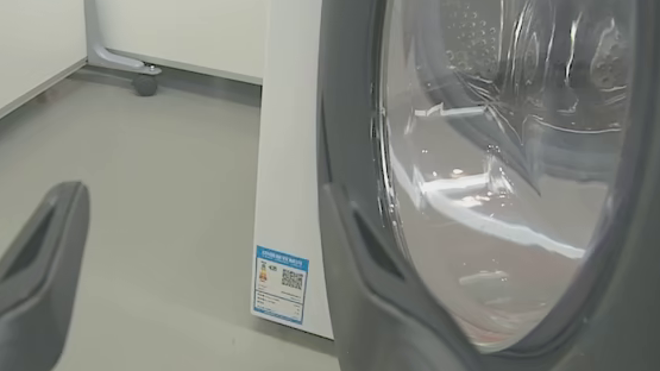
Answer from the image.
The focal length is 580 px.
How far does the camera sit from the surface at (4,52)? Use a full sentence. The distance between the lens and the surface at (4,52) is 0.973 m.
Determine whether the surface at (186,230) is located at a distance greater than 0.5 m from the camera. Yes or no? yes
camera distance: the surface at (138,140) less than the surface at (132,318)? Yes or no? no
